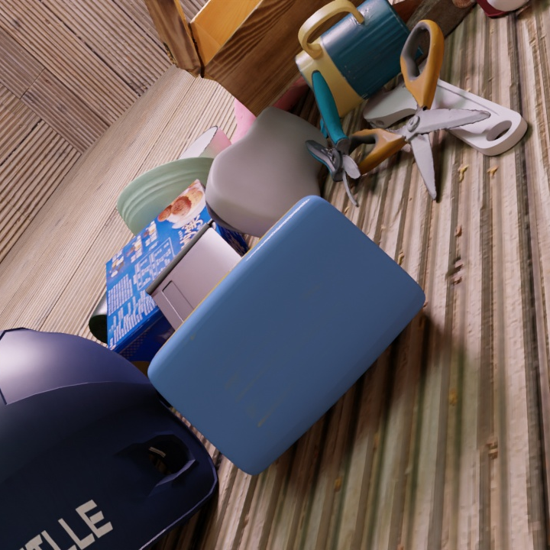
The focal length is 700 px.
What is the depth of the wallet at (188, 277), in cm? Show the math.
Opposite edges: (226, 241), (161, 311)
Physical size parallel to the image plane: about 8.3 cm
Size in pixels = sqrt((226 - 161)^2 + (311 - 241)^2) = 96 px
Depth = focal length * physical size / size in pixels = 700 * 8.3 / 96 = 60.5 cm
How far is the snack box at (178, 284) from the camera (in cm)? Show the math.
Opposite edges: (211, 222), (107, 347)
Physical size parallel to the image plane: about 17.3 cm
Size in pixels = sqrt((211 - 107)^2 + (347 - 222)^2) = 163 px
Depth = focal length * physical size / size in pixels = 700 * 17.3 / 163 = 74.3 cm
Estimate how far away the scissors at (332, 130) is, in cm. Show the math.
Opposite edges: (314, 70), (357, 207)
Physical size parallel to the image plane: about 14.0 cm
Size in pixels = sqrt((357 - 314)^2 + (207 - 70)^2) = 144 px
Depth = focal length * physical size / size in pixels = 700 * 14.0 / 144 = 68.1 cm
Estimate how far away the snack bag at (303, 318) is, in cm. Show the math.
Opposite edges: (372, 240), (196, 428)
Physical size parallel to the image plane: about 18.5 cm
Size in pixels = sqrt((372 - 196)^2 + (428 - 240)^2) = 258 px
Depth = focal length * physical size / size in pixels = 700 * 18.5 / 258 = 50.2 cm
